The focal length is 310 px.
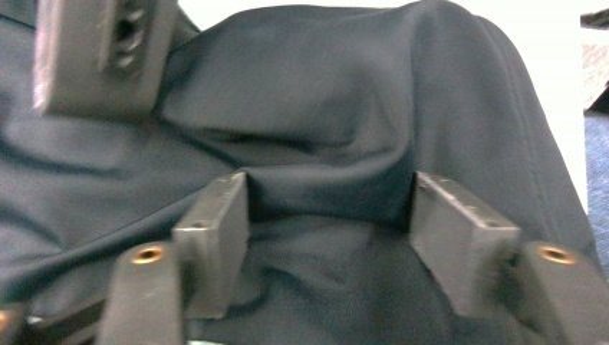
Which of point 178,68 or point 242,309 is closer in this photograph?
point 242,309

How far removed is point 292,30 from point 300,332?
12.5cm

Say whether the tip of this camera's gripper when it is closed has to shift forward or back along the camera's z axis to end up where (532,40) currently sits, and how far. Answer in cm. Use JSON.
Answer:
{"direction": "forward", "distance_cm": 3.7}

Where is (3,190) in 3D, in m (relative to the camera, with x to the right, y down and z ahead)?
(-0.118, 0.007, 0.121)

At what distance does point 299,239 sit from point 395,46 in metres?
0.082

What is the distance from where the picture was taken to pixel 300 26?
14.7 cm

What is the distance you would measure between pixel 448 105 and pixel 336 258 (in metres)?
0.067

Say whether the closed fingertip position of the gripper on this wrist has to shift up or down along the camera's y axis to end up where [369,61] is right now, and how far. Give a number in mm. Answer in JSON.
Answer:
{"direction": "up", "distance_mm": 49}

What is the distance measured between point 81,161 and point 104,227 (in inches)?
1.21

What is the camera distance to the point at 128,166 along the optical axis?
12.4cm

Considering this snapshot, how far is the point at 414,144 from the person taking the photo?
110 mm

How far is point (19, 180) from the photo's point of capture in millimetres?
124

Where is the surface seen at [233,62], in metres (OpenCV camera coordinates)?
(-0.031, -0.047, 0.134)

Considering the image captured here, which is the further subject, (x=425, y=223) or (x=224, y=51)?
(x=224, y=51)

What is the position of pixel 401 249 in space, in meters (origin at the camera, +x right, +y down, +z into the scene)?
(0.032, 0.025, 0.102)

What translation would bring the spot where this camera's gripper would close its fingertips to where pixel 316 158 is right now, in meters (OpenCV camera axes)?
(-0.005, -0.013, 0.001)

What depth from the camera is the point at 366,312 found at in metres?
0.095

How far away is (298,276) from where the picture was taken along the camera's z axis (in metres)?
0.098

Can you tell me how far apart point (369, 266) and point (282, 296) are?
2.9 cm

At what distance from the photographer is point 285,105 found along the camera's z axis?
4.45 inches

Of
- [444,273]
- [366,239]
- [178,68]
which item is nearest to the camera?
[444,273]

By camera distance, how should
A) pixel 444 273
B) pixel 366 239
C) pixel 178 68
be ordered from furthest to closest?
pixel 178 68 → pixel 366 239 → pixel 444 273

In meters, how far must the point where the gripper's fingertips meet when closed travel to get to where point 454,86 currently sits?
0.060

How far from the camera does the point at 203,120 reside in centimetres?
11.9

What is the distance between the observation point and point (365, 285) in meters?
0.097

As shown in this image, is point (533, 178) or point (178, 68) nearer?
point (533, 178)

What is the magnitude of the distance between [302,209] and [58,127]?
0.374ft
